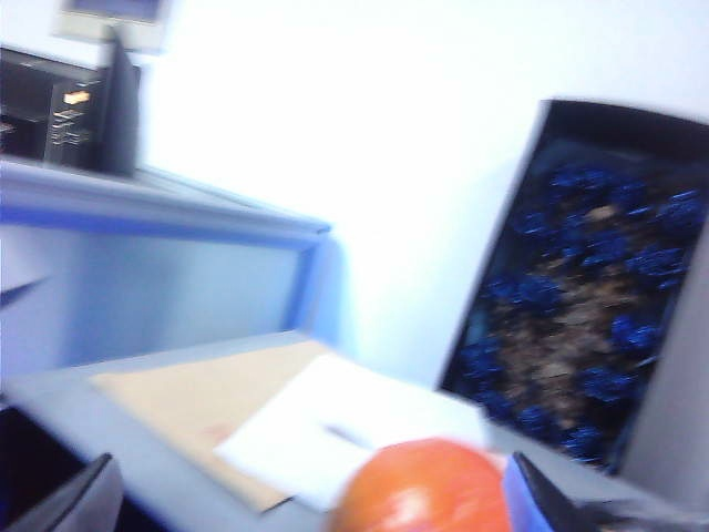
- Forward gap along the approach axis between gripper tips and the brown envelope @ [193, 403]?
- Around 0.151 metres
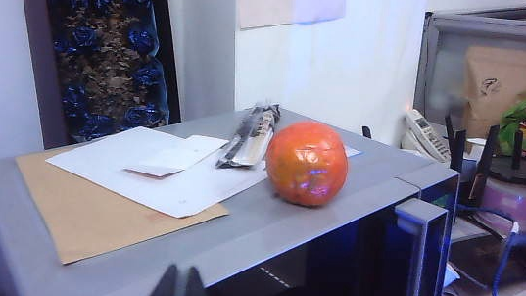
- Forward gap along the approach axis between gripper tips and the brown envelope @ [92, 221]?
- Around 0.215 metres
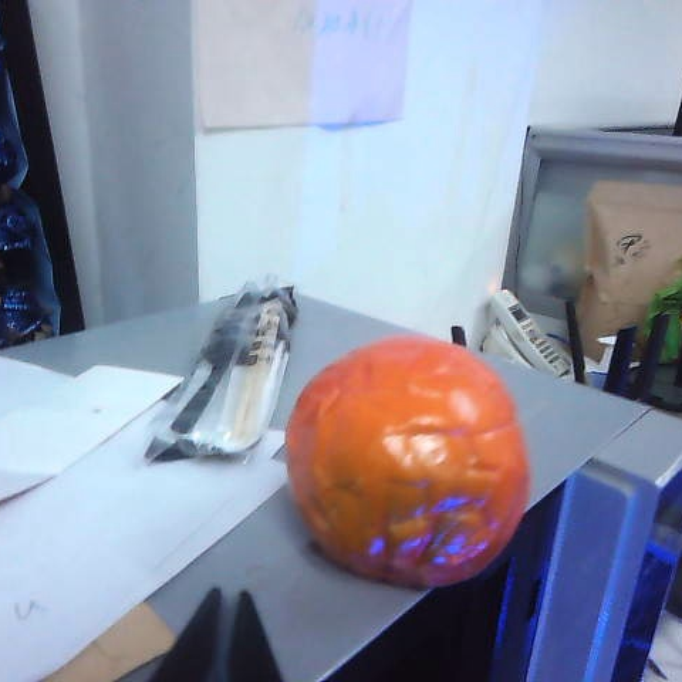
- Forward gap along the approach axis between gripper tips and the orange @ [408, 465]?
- Around 0.071 metres
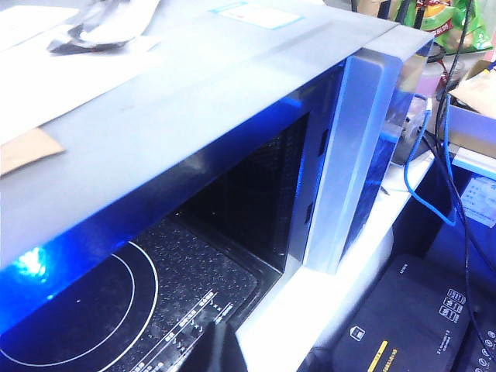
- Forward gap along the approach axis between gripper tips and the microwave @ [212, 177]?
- Around 0.081 metres
